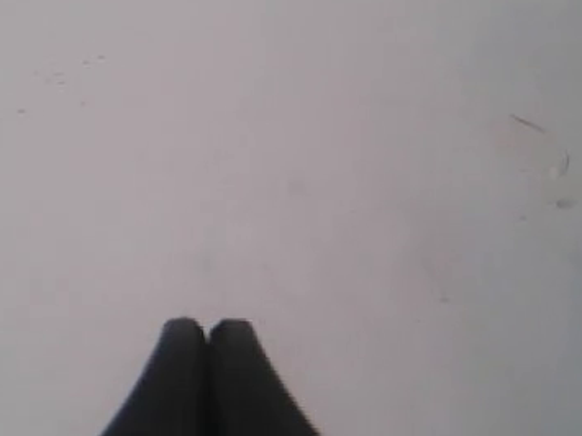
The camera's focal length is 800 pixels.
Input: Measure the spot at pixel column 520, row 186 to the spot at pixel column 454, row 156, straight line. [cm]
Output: 3 centimetres
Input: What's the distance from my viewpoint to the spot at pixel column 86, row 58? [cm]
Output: 38 centimetres
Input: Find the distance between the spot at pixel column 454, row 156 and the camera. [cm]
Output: 33 centimetres
